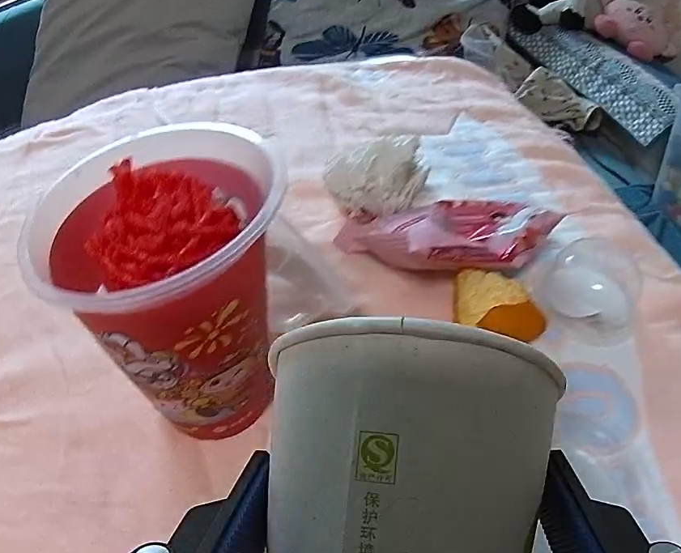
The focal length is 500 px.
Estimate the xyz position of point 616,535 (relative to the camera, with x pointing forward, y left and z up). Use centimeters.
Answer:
(7.1, -4.9, -4.6)

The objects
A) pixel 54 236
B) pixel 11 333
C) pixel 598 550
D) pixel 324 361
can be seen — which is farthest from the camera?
pixel 11 333

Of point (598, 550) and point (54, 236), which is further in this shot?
point (54, 236)

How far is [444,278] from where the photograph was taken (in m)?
0.278

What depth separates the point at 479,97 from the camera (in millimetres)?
447

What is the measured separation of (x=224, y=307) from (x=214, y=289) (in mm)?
11

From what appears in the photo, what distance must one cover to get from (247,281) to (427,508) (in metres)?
0.095

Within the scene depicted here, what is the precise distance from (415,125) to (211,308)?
0.310 metres

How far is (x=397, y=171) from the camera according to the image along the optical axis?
28.2 centimetres

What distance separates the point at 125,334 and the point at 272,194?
6.1cm

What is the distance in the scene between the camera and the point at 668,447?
200 mm

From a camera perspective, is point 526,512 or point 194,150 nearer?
point 526,512

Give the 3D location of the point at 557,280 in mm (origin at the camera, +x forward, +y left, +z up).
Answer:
(280, -129, -1)

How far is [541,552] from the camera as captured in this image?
0.171 m

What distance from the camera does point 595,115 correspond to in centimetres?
96.6

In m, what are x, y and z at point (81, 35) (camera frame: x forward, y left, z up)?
(0.866, 0.559, 0.519)

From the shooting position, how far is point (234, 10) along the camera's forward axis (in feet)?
3.183

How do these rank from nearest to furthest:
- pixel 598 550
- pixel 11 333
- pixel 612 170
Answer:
pixel 598 550, pixel 11 333, pixel 612 170

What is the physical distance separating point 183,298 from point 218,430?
3.56 inches

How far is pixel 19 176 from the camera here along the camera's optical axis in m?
0.370

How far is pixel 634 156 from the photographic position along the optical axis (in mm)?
905

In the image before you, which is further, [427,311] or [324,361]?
[427,311]

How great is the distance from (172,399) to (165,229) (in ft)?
0.213
